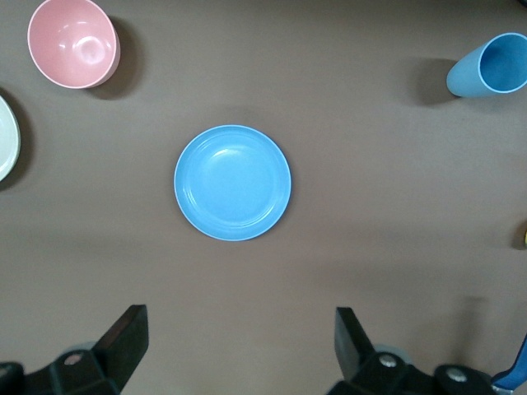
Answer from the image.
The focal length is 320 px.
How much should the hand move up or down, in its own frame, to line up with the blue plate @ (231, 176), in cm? You'd move 5.3 cm up.
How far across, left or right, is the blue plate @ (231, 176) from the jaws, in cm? It's 4.4 cm left.
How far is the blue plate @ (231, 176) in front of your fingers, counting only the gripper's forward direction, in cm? About 40.2 cm.
